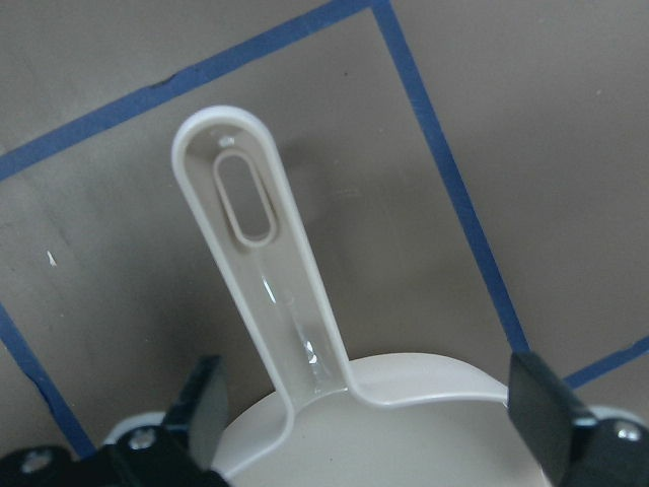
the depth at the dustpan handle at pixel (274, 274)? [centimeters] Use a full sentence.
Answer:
The camera is separated from the dustpan handle at pixel (274, 274) by 24.5cm.
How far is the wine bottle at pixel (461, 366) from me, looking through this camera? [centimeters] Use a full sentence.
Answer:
I can't spot any wine bottle.
